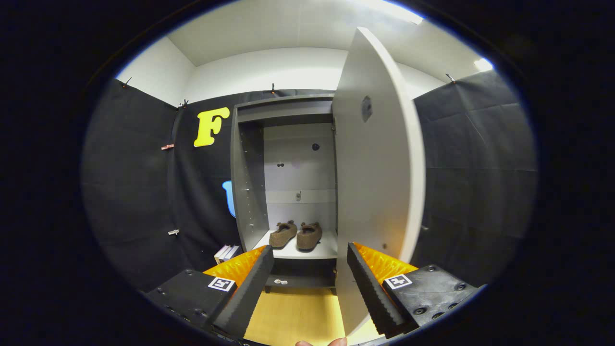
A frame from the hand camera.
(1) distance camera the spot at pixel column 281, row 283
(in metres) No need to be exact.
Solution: About 0.51m from the camera.
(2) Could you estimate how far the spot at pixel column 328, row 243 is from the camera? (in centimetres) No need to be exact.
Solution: 58cm, roughly.
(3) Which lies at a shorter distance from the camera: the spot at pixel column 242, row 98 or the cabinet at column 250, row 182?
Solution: The cabinet at column 250, row 182 is closer.
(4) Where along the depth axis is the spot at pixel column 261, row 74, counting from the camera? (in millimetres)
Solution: The depth is 828mm.
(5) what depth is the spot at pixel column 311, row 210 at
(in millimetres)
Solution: Approximately 748mm.
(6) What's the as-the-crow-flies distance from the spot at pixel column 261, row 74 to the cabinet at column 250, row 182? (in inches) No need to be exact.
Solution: Roughly 35in.
